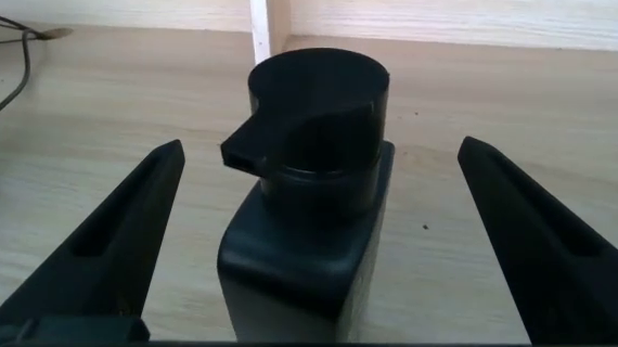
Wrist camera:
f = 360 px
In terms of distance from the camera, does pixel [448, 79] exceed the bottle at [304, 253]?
Yes.
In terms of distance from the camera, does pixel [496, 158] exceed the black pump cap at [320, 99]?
Yes.
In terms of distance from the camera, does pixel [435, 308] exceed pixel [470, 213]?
No.
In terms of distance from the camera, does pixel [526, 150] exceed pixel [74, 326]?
Yes.
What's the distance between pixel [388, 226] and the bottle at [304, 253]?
14.7 centimetres.
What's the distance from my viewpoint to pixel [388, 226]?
23.0 centimetres.
